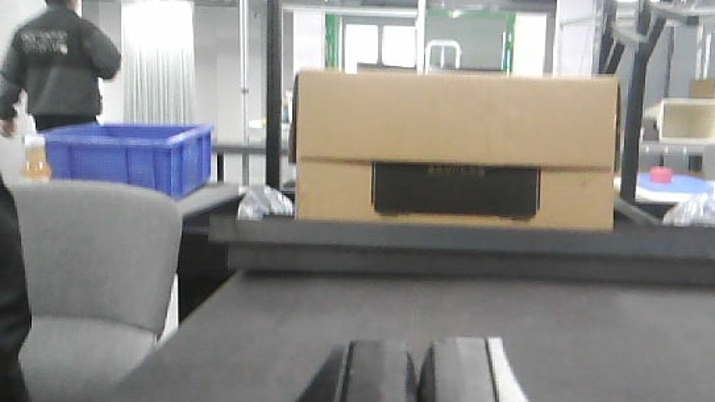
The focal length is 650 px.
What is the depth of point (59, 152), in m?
1.517
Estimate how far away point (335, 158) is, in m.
0.937
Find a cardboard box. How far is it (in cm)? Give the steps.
Position in the image: (454, 149)
Opposite edges: (297, 146), (614, 154)
Size in pixels = √((614 − 297)² + (154 − 146)²) = 317 px
Physical size ≈ 45.4 cm
Distance from the camera = focal length × physical size / size in pixels = 650 × 45.4 / 317 = 93.1 cm
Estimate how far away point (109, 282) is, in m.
1.154
